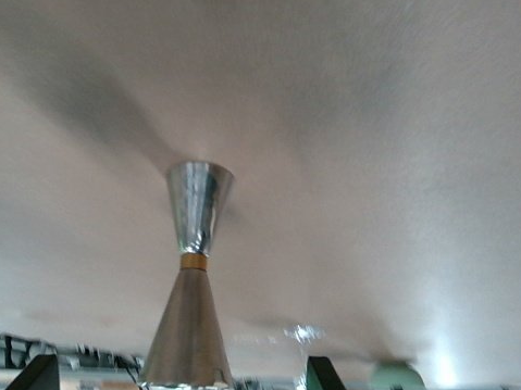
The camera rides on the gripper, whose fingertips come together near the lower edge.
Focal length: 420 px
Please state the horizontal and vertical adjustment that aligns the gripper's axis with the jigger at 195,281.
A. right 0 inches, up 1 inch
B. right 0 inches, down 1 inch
A. right 0 inches, up 1 inch
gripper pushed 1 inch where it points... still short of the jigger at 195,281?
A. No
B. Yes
B. Yes
